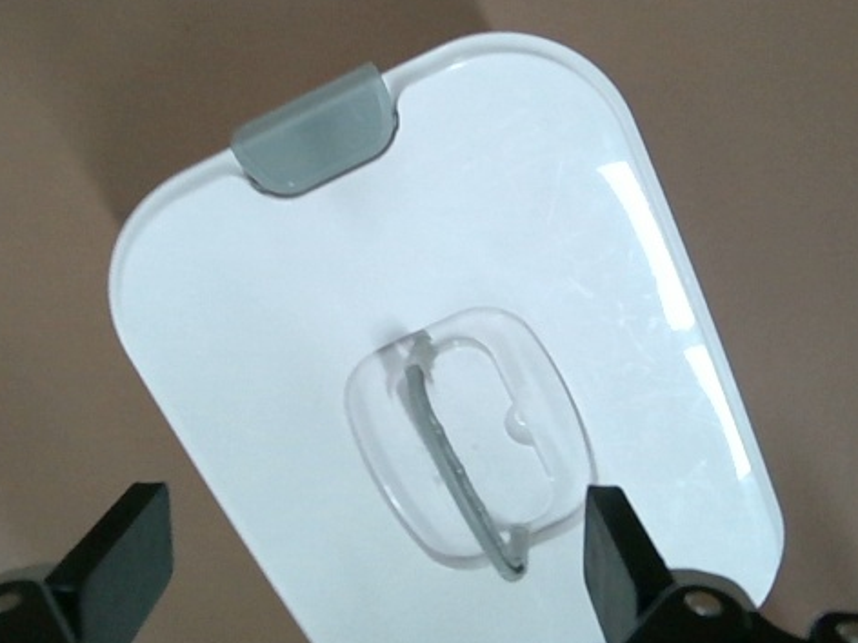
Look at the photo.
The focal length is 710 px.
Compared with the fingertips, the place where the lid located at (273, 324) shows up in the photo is higher.
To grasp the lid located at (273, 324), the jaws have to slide left.
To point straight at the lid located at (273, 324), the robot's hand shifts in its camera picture up.
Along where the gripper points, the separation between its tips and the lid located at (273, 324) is 0.138 m.
